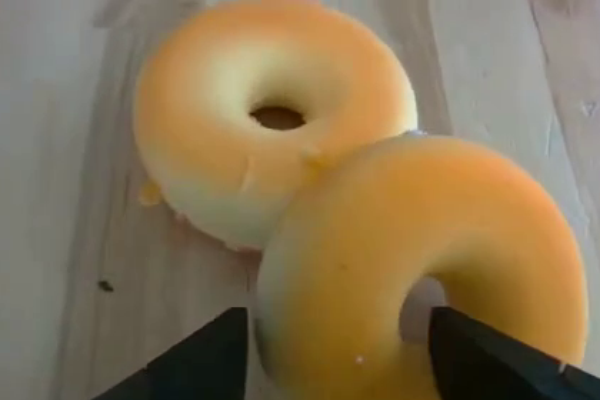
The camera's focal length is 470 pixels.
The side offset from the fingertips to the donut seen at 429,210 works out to 1.5 centimetres right.
